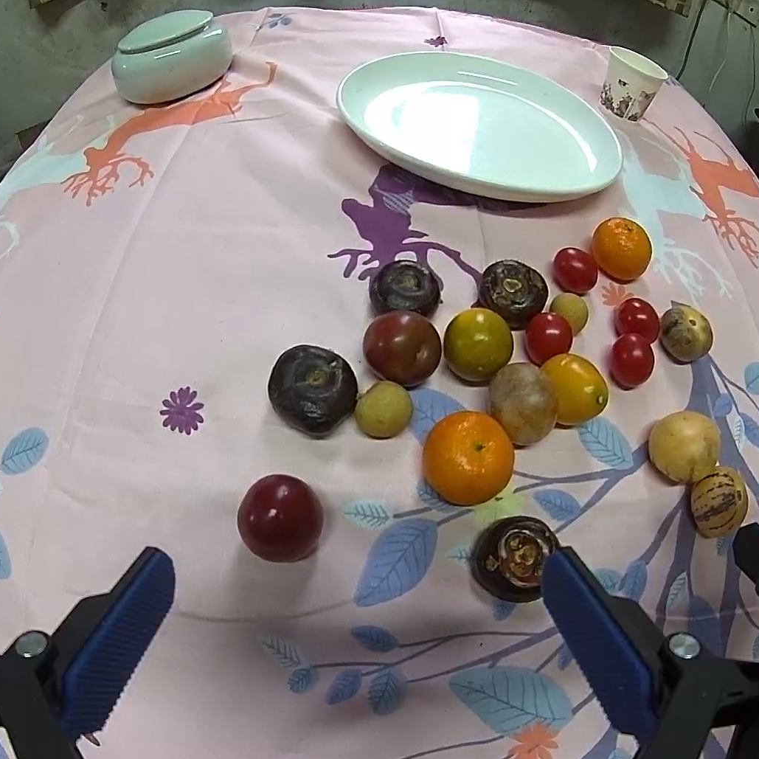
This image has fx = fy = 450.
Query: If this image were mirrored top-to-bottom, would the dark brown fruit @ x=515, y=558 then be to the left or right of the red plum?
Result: right
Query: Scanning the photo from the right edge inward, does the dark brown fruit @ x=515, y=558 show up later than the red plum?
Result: no
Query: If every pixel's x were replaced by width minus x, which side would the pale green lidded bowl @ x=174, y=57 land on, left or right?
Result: right
